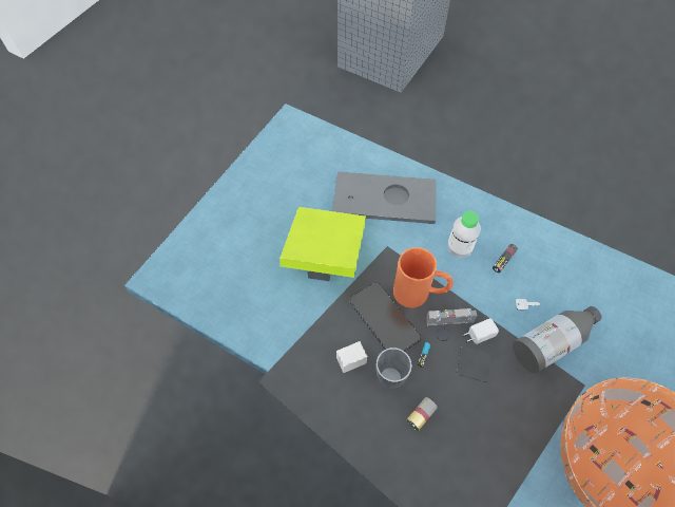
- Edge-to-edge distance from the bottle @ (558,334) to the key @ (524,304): 1.7 inches
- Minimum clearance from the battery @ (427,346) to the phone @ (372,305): 0.4 inches
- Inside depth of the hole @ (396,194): 0.4 inches
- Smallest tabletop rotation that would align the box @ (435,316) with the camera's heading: 86 deg
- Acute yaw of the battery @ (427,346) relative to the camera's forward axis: 23 deg
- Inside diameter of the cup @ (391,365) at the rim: 2.1 inches
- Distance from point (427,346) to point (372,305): 4.9 inches
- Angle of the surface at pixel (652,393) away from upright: 11 deg
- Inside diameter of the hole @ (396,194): 2.1 inches
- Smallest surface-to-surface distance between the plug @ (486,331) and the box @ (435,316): 0.4 inches
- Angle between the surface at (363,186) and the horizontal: 0 deg
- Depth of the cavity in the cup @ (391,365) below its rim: 2.6 inches
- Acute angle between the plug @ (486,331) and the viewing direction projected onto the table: 67 deg
